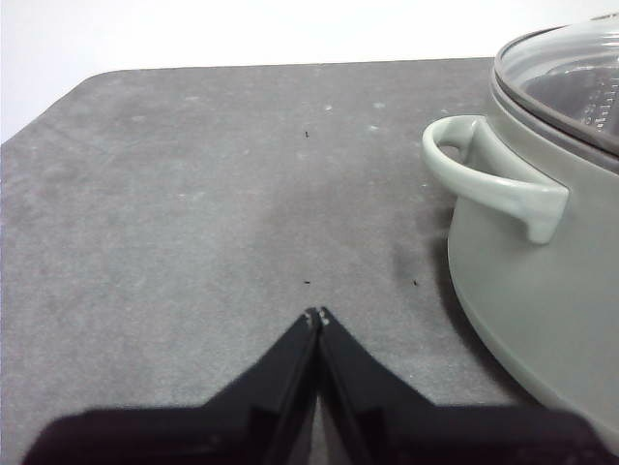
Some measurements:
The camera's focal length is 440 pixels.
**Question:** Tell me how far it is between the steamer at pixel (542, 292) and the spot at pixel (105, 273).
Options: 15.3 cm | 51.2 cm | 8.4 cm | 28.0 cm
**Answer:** 28.0 cm

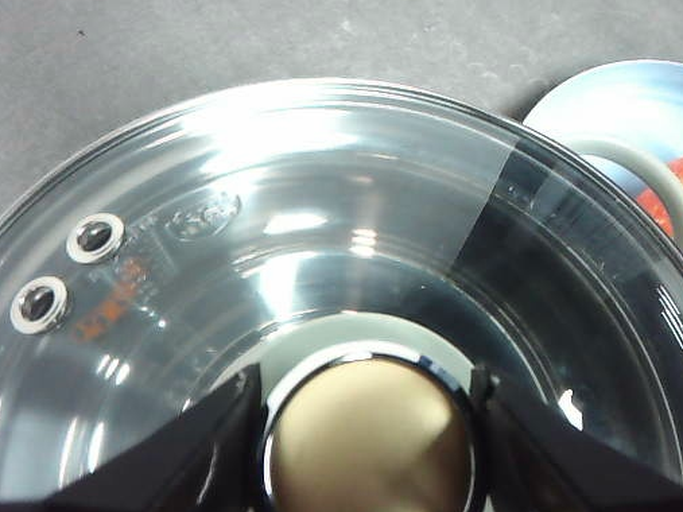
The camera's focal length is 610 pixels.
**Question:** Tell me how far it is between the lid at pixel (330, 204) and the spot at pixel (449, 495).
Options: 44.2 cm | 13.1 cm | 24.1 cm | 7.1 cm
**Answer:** 13.1 cm

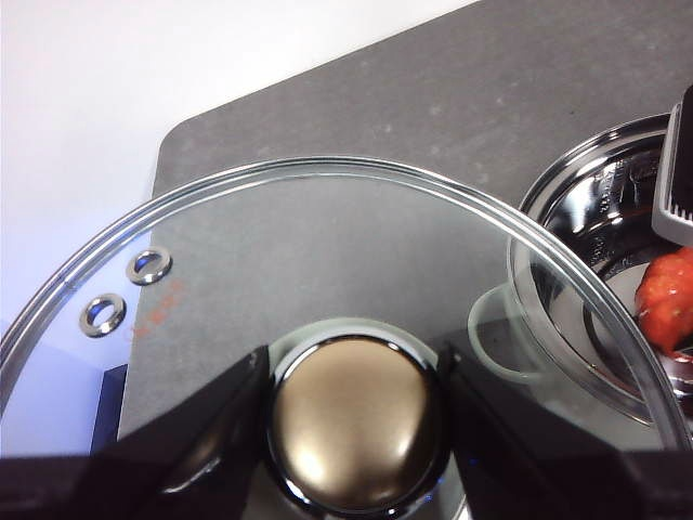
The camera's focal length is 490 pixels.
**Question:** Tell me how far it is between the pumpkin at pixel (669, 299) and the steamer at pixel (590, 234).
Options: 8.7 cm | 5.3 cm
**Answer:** 8.7 cm

